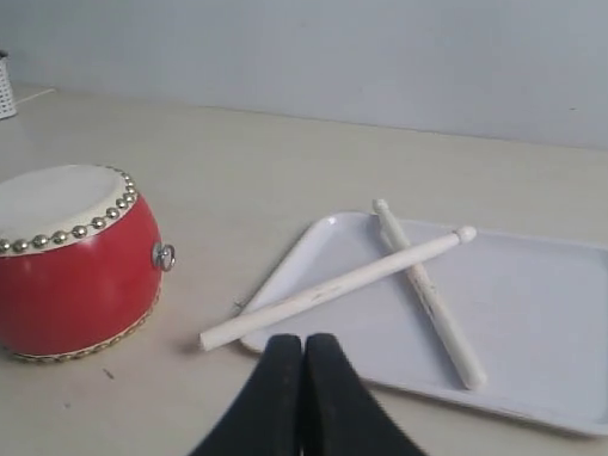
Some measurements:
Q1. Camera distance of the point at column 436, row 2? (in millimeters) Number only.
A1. 644

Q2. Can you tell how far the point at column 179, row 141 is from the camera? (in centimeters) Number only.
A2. 77.6

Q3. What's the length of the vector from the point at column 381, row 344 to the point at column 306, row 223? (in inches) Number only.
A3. 7.2

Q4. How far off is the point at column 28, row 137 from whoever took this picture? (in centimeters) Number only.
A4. 84.4

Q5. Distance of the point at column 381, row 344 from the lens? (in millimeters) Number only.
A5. 406

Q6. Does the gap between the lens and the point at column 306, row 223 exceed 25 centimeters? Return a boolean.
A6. true

